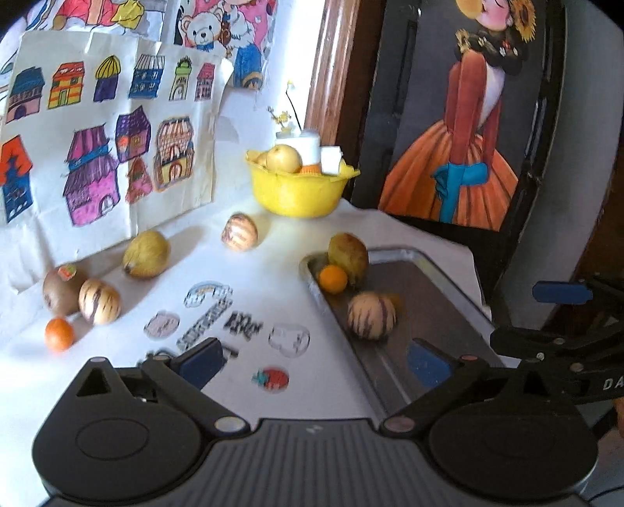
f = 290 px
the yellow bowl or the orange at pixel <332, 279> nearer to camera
The orange
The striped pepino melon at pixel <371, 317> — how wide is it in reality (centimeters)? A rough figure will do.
5 centimeters
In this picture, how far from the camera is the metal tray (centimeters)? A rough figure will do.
34 centimeters
